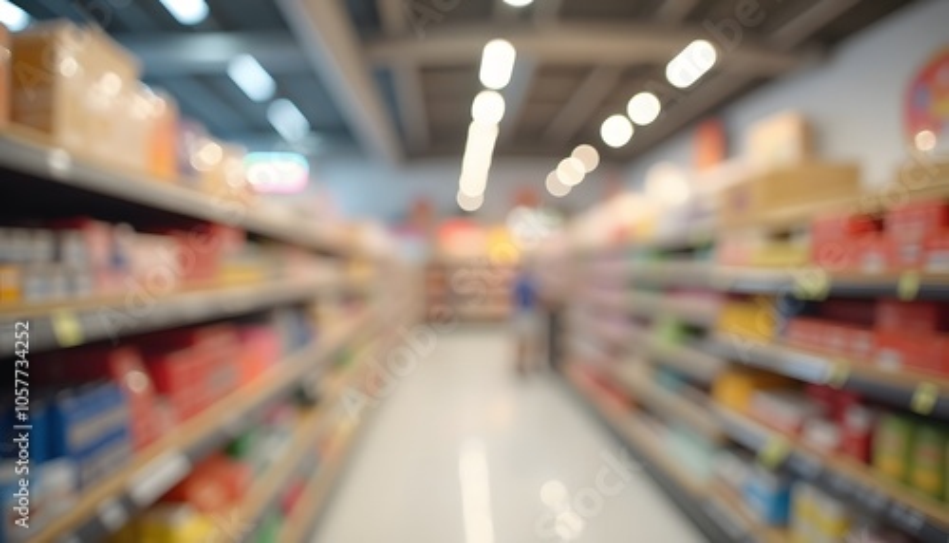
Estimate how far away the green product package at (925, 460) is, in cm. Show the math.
Endpoints: (929, 424), (926, 494)
Real size ≈ 23.5 cm
Size in the image = √((929 − 926)² + (494 − 424)²) = 70 px
Focal length ≈ 510 px
Depth = focal length × real size / size in the image = 510 × 23.5 / 70 = 171.2 cm
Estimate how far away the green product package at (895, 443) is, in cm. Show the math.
Endpoints: (897, 414), (889, 476)
Real size ≈ 22.6 cm
Size in the image = √((897 − 889)² + (476 − 414)²) = 63 px
Depth = focal length × real size / size in the image = 510 × 22.6 / 63 = 183.0 cm
